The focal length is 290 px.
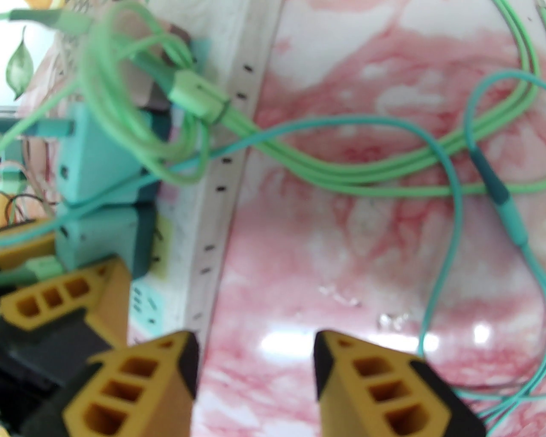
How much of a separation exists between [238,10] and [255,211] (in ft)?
0.308

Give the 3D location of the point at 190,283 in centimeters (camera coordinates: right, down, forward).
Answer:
(-3.9, 3.1, 13.0)

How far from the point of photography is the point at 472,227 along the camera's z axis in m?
0.091

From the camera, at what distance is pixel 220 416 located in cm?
17.8

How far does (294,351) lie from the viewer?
0.452 feet

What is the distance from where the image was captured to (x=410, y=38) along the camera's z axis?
0.090m

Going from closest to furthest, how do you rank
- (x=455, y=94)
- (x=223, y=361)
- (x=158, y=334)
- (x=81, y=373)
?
(x=81, y=373), (x=455, y=94), (x=158, y=334), (x=223, y=361)

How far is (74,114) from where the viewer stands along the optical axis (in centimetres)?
8.1

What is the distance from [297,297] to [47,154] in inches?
14.52

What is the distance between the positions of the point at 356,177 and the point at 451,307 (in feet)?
0.233

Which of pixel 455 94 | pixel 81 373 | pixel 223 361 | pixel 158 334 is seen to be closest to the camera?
pixel 81 373

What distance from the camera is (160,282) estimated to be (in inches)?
5.30

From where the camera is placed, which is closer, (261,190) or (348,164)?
(348,164)

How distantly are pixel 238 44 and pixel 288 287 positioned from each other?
4.38 inches

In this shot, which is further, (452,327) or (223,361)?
(223,361)

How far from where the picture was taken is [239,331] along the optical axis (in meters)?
0.153

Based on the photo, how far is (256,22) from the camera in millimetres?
102

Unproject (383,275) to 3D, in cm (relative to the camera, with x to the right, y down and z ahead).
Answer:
(4.6, 2.4, 11.2)

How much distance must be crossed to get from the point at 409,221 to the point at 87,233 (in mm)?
127

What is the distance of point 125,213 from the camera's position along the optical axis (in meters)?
0.110

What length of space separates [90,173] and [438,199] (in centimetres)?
13.4

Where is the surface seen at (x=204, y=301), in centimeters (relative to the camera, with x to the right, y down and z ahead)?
(-3.6, 4.5, 14.6)

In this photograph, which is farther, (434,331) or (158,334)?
(158,334)
